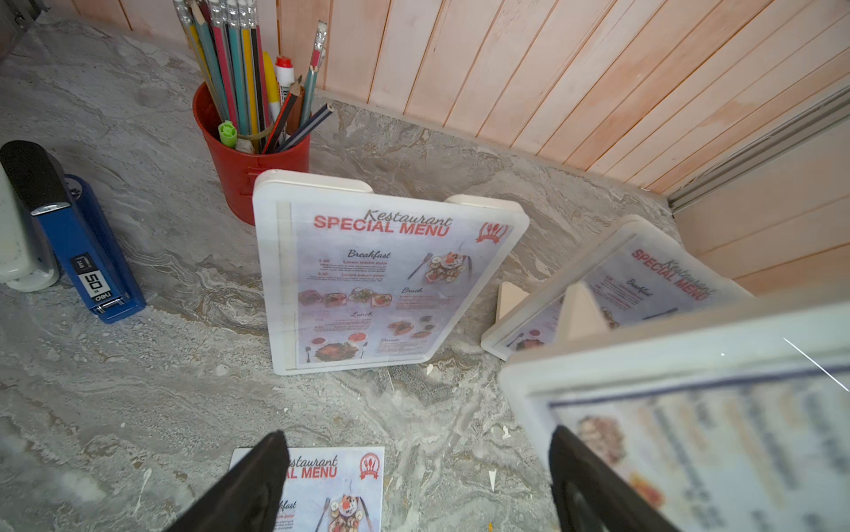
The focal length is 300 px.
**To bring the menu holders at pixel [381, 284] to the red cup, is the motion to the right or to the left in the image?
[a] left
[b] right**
a

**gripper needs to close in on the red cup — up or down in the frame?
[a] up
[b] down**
a

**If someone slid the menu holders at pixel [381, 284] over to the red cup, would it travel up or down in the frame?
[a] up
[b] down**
a

